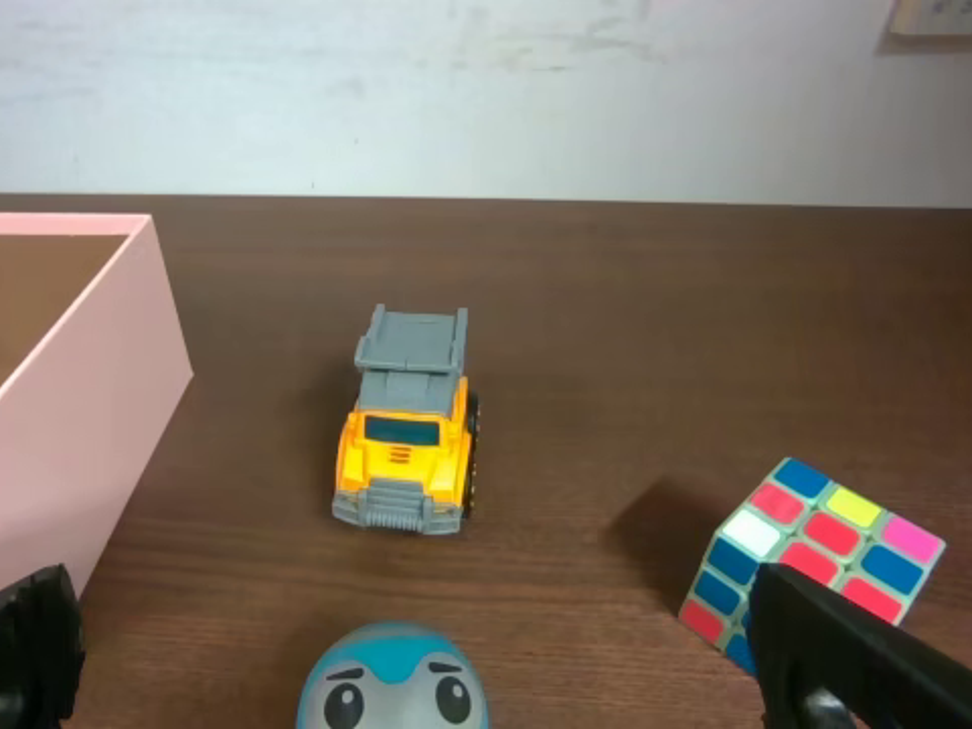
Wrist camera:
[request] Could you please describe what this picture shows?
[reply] A few toys and a pink box sit on a dark brown wooden surface in front of a pale wall, with black gripper fingers at the lower edges.
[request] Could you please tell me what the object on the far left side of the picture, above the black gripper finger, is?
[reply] It is a pink open-topped box.
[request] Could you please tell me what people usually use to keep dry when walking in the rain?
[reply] An umbrella or a raincoat
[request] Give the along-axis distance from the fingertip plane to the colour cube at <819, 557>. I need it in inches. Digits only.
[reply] 4.0
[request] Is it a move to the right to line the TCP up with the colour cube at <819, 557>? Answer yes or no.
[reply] Yes.
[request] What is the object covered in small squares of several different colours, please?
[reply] A Rubik's-style puzzle cube
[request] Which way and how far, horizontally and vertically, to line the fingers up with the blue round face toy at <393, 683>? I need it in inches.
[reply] left: 0.0 and down: 3.5
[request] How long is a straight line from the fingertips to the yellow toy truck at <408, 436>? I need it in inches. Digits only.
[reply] 7.1
